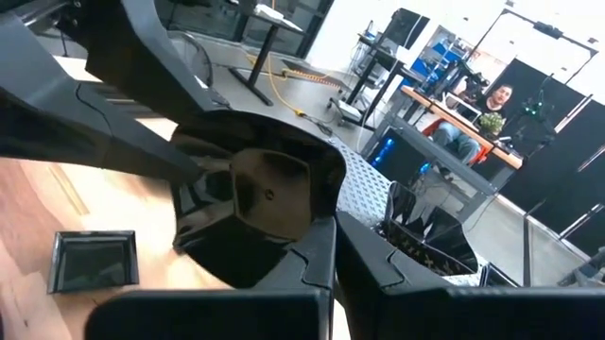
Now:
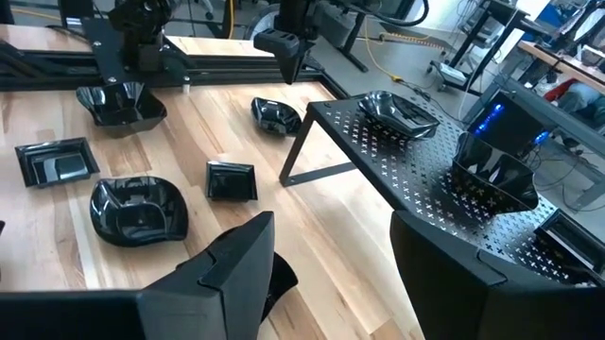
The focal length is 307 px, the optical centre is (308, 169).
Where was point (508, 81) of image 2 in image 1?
[395, 119]
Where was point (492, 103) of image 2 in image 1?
[384, 138]
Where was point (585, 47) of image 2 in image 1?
[448, 94]
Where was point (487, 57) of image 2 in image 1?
[377, 97]
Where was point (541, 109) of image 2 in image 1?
[422, 143]
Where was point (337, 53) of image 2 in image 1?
[241, 86]
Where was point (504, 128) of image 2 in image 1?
[395, 160]
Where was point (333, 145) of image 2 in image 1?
hidden
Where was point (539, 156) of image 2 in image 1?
[424, 184]
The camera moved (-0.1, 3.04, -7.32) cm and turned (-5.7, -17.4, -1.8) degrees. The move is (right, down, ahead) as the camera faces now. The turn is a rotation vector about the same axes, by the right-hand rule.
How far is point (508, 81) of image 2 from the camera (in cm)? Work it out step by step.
Match in image 1: (395, 119)
Lens distortion: small
Without the rotation = (395, 119) rotated by (5.7, 17.4, 1.8) degrees = (515, 81)
Parallax in x = 515 − 508 = 7 px, too small to triangulate
Estimated depth ≈ 263.0 cm
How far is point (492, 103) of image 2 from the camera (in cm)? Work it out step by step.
Match in image 1: (384, 138)
Lens distortion: small
Without the rotation = (384, 138) rotated by (5.7, 17.4, 1.8) degrees = (499, 104)
Parallax in x = 499 − 492 = 7 px, too small to triangulate
Estimated depth ≈ 262.2 cm
